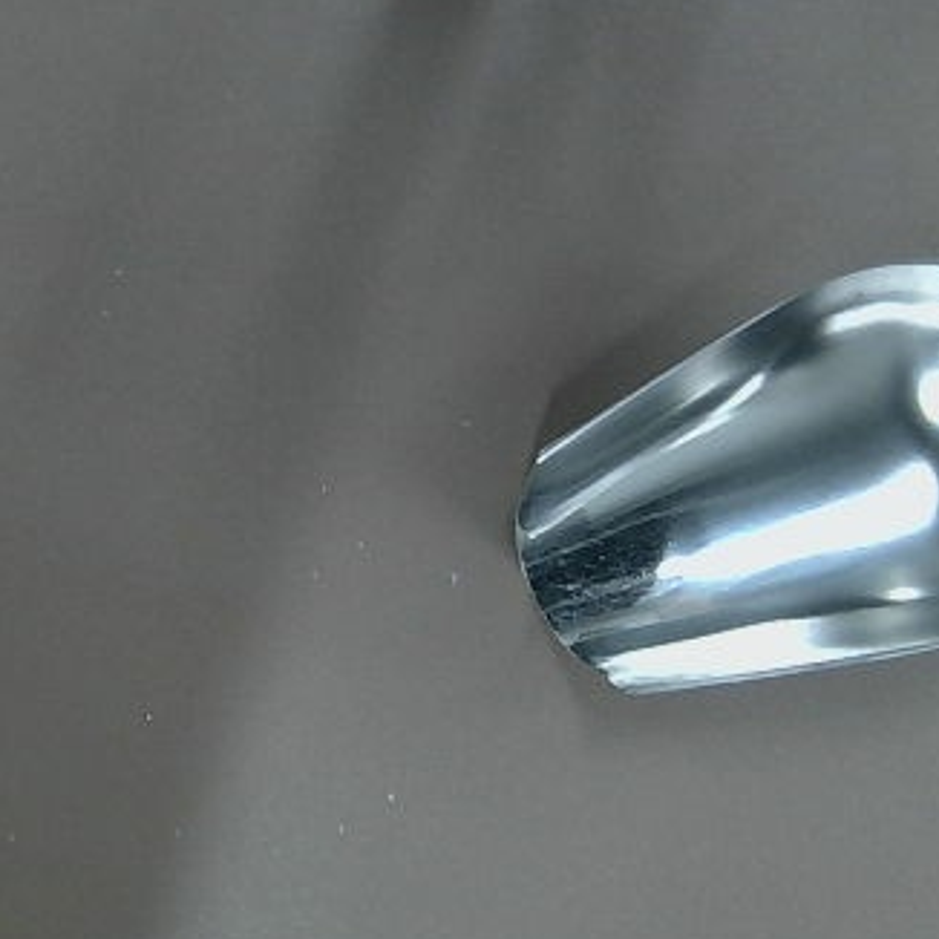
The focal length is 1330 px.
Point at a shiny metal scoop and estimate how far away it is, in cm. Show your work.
Pixel: (825, 479)
Edges: (875, 270), (934, 646)
Size in the image = √((934 − 875)² + (646 − 270)²) = 381 px
True size ≈ 9.9 cm
Depth = focal length × true size ÷ size in the image = 1330 × 9.9 ÷ 381 = 34.6 cm
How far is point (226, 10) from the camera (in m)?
0.371
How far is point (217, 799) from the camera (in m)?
0.366
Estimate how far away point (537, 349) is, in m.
0.369
